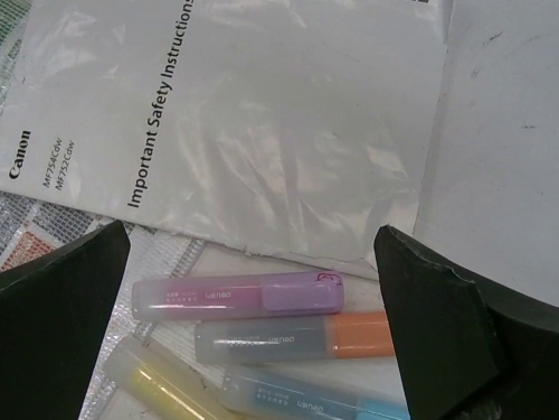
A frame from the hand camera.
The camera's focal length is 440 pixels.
If a tool sweeps the yellow highlighter @ (154, 376) leftward in the camera image, does the yellow highlighter @ (154, 376) get closer to the pink highlighter @ (304, 292)?
Answer:
no
After the pink highlighter @ (304, 292) and the yellow highlighter @ (154, 376) trade places, the yellow highlighter @ (154, 376) ends up on which side of where it started in the image, right or left?
Answer:
right
Rotate this image 180 degrees: would the pink highlighter @ (304, 292) then appear lower than the yellow highlighter @ (154, 376)?
Answer:
yes
If only a small patch of counter is free, is the pink highlighter @ (304, 292) the worse one to put there rather than the white booklet?
Answer:
no
